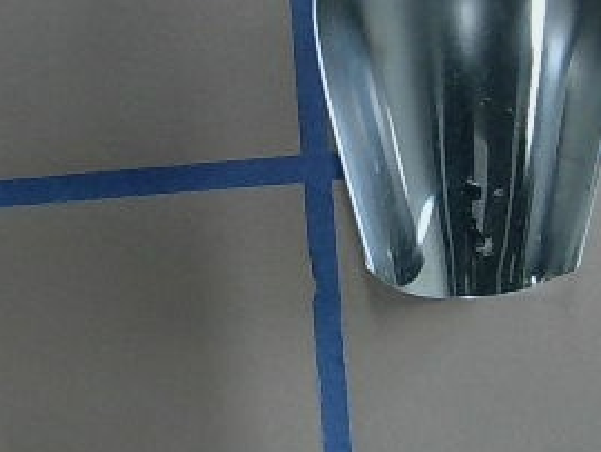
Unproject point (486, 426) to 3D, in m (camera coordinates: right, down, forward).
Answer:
(0.064, 0.069, 0.366)

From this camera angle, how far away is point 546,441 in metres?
0.365

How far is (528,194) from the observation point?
33.9cm

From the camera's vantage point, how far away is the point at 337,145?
36.6cm

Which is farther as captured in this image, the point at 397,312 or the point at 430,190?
the point at 397,312

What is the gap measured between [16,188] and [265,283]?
0.097 m

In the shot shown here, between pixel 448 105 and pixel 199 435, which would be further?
pixel 199 435

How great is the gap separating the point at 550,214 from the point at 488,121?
3.7 cm

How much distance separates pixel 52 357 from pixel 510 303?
0.164m

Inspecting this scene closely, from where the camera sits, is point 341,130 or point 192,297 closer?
point 341,130

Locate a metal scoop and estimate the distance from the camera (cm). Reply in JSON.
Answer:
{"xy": [466, 65], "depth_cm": 32.9}

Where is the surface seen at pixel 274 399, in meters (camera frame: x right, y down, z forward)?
(-0.009, 0.061, 0.368)

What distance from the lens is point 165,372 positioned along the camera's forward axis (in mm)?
369

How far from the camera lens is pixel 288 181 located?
36.7 centimetres

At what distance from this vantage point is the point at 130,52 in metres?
0.366

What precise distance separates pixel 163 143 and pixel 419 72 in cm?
9.7

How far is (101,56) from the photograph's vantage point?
1.204ft

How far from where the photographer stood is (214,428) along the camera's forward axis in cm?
36.9
